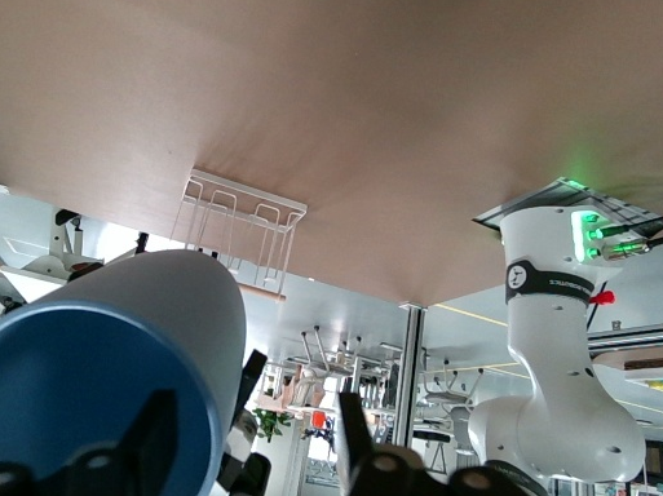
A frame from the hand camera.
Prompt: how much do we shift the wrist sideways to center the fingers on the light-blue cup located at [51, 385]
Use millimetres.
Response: left 80 millimetres

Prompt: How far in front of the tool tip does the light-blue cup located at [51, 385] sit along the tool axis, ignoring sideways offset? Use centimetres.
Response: 2.6 centimetres

